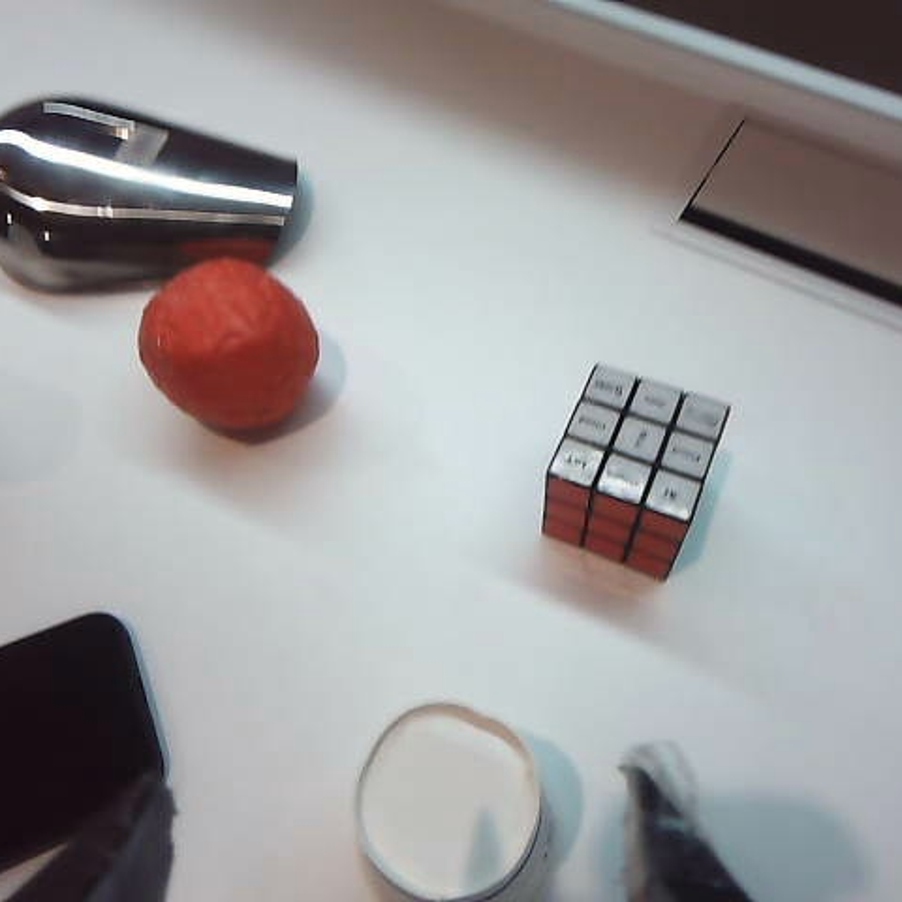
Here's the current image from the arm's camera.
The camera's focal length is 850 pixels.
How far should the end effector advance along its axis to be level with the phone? 0.151 metres
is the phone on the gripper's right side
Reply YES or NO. NO
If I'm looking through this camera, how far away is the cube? 0.328 metres
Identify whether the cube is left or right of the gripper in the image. right
